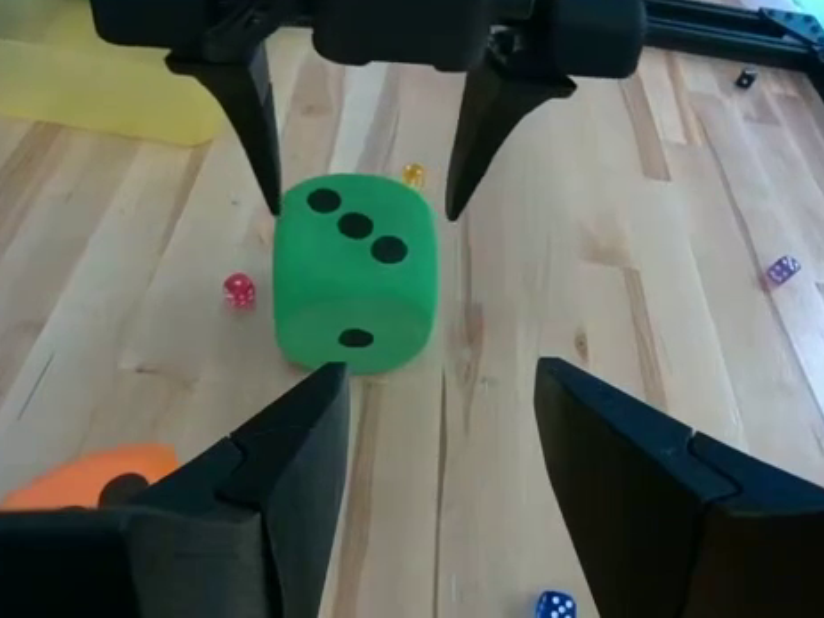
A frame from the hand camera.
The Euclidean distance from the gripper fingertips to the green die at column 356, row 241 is 17 cm.
